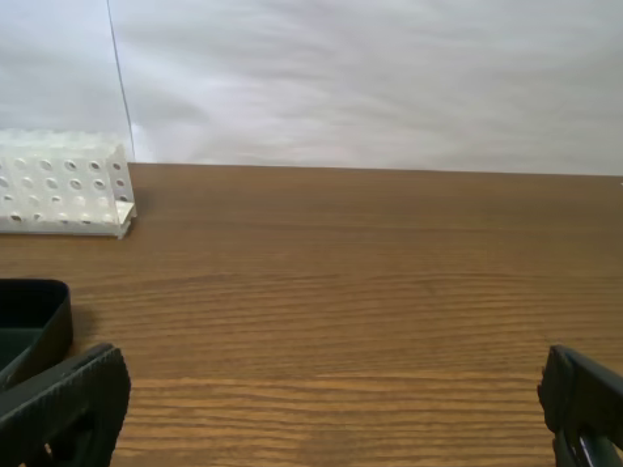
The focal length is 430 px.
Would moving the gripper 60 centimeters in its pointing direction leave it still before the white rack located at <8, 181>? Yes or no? No.
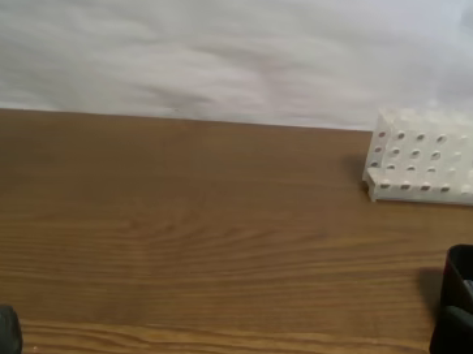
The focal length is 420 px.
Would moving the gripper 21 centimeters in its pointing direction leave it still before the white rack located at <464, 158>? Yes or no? Yes.
